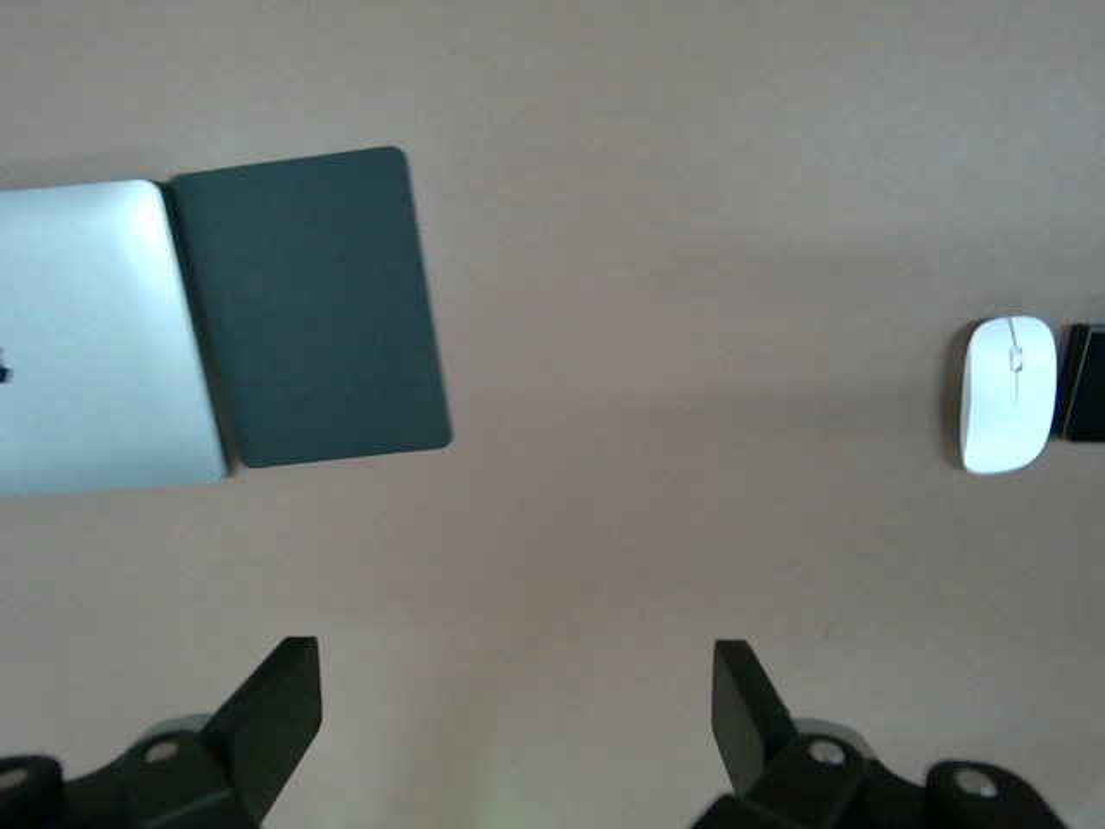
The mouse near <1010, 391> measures six centimetres across.
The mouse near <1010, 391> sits forty-five centimetres from the camera.
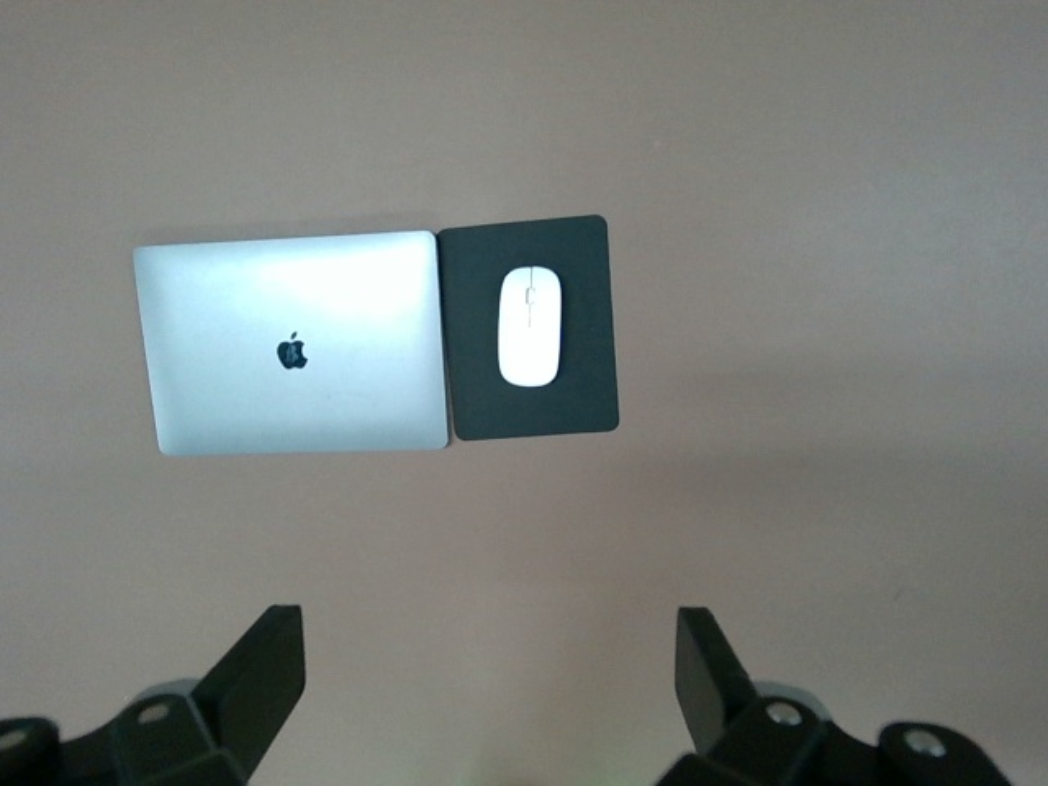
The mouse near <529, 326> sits sixty centimetres from the camera.
